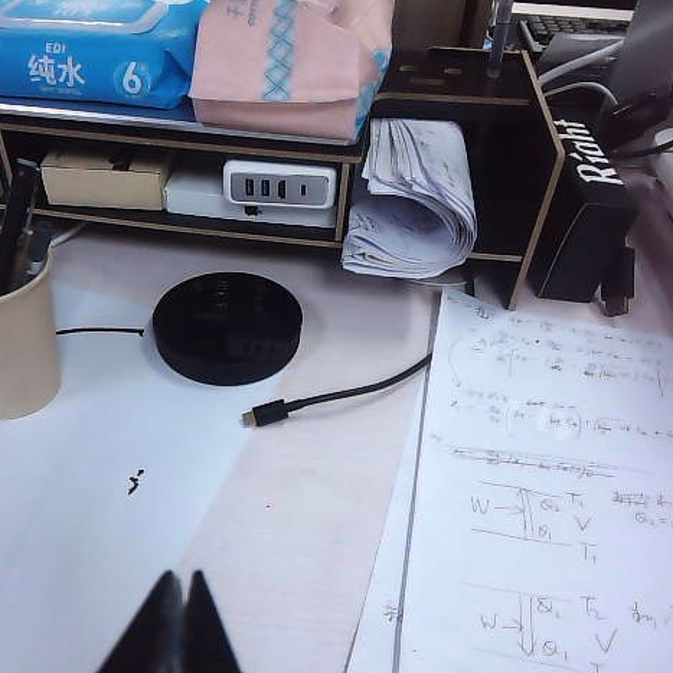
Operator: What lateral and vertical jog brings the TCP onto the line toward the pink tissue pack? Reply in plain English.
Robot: You point straight at the pink tissue pack after moving 3.0 cm right and 1.4 cm up.
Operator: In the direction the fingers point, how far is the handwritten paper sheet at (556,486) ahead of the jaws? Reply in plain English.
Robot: Only counting the approach direction, the handwritten paper sheet is forward of the fingertip plane by 19.7 cm.
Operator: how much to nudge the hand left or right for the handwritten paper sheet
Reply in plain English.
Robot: Measured sideways from the fingers, the position of the handwritten paper sheet is 17.0 cm right.
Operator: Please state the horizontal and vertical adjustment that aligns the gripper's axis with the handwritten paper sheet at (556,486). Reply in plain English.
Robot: To line the gripper up with the handwritten paper sheet at (556,486) in its own frame, it should move 17.0 cm right and 17.6 cm down.
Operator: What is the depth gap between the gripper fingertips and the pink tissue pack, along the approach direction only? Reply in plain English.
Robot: Depth-wise, along the approach, the pink tissue pack lies in front of the fingers by 36.7 cm.
